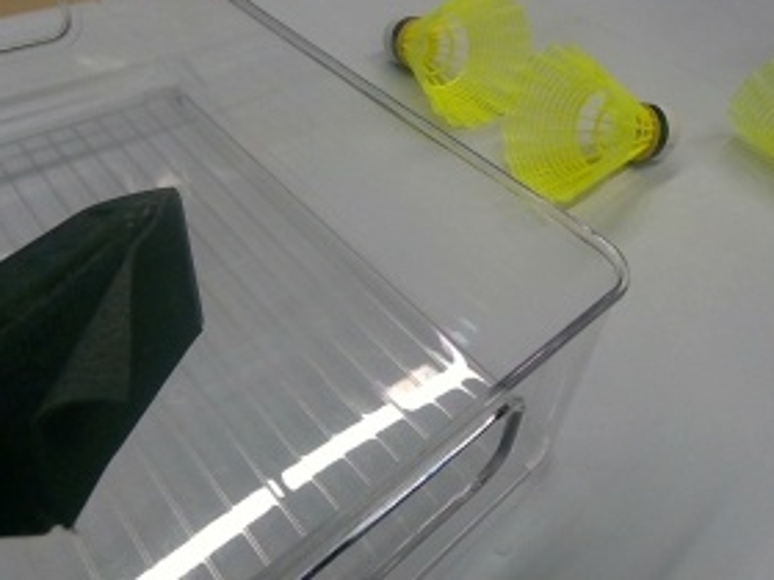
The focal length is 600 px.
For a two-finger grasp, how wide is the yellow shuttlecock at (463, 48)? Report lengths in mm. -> 59 millimeters
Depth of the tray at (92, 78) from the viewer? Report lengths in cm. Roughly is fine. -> 28 centimeters
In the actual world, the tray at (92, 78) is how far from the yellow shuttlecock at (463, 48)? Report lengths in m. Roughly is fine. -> 0.17 meters
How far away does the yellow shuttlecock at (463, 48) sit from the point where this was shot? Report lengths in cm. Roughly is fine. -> 28 centimeters
